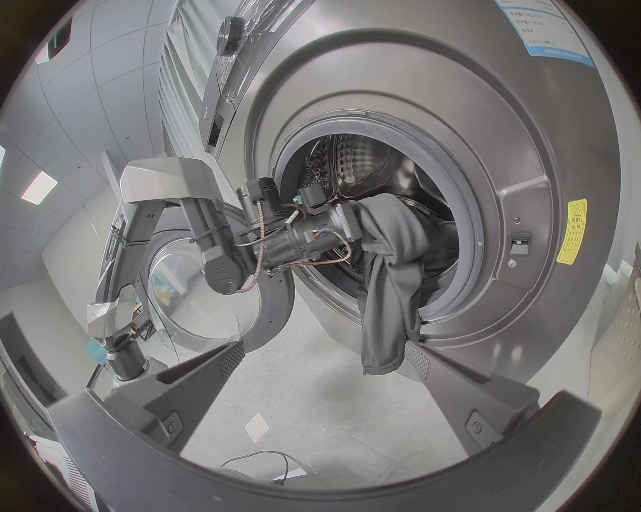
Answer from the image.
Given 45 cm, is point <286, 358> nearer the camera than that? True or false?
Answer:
false
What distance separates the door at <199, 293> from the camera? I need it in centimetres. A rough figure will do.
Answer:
36 cm
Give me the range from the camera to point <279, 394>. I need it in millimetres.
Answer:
535 mm
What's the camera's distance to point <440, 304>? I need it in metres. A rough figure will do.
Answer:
0.19 m
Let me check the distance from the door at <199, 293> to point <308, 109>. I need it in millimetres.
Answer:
432 mm
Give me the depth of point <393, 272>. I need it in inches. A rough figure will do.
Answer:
9 in
